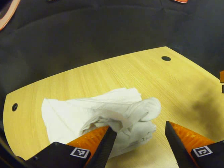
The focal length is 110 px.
Would you say the spot at pixel <160, 78> or the spot at pixel <203, 111> is farther from the camera?
The spot at pixel <160, 78>
How far is the wooden table at <193, 90> from where the picture was taken?
31.2 cm
please estimate depth for the spot at pixel <73, 58>
44.8 cm
Which is further into the scene, the spot at pixel <152, 58> or the spot at pixel <135, 21>?
The spot at pixel <152, 58>
Estimate the camera's range to the spot at pixel <140, 75>.
41.4 cm
